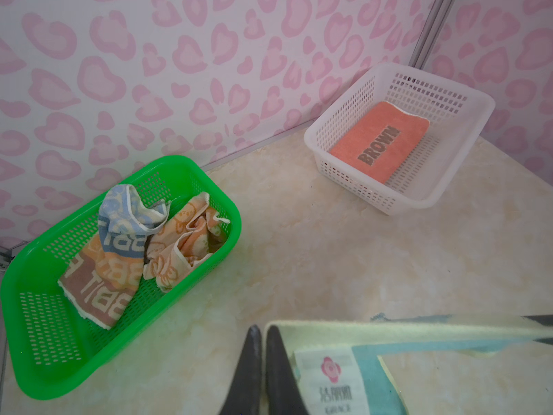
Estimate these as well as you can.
Does the perforated white plastic basket located at <457, 108> fit in 0.14 m of space side to side? Answer: no
Which is closest to the camera between the perforated white plastic basket located at <457, 108> and the perforated green plastic basket located at <61, 346>? Answer: That's the perforated green plastic basket.
